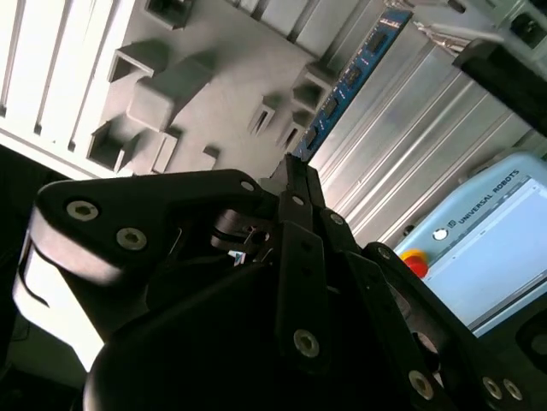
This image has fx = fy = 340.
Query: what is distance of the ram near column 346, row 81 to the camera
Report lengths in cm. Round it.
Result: Approximately 16 cm
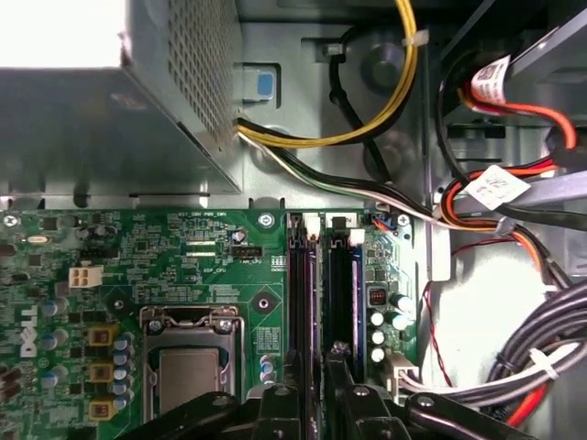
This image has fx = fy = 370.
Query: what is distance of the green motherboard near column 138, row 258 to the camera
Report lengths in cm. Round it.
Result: Approximately 19 cm
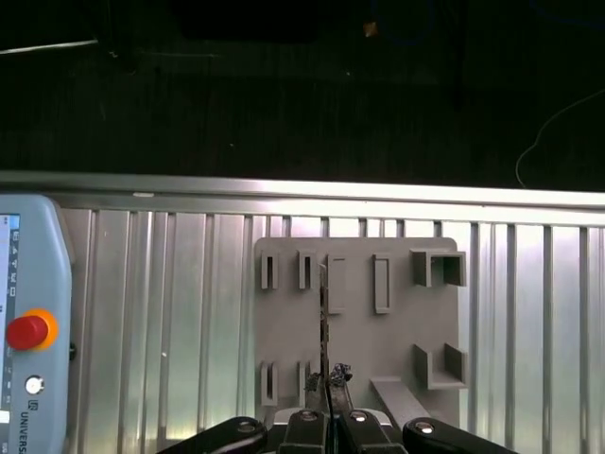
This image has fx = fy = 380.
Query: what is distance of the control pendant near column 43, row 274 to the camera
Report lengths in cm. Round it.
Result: Approximately 34 cm
